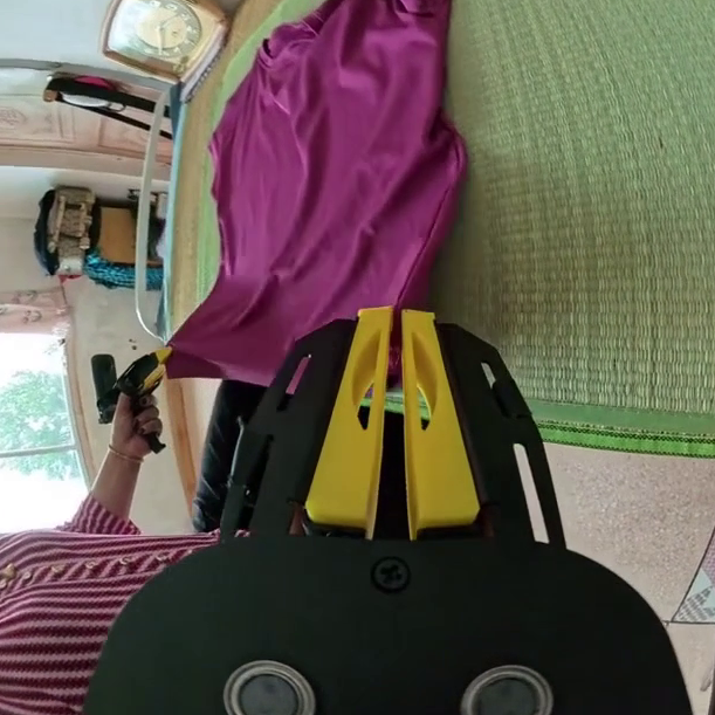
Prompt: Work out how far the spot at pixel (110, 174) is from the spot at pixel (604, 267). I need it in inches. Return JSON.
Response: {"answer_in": 89.5}

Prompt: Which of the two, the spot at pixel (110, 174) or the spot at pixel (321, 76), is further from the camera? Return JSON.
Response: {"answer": "spot at pixel (110, 174)"}

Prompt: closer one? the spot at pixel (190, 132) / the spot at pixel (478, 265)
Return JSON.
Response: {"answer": "spot at pixel (478, 265)"}

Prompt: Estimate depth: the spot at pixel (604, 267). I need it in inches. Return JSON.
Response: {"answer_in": 6.9}

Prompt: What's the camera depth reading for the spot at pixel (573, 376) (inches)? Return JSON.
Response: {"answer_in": 7.8}

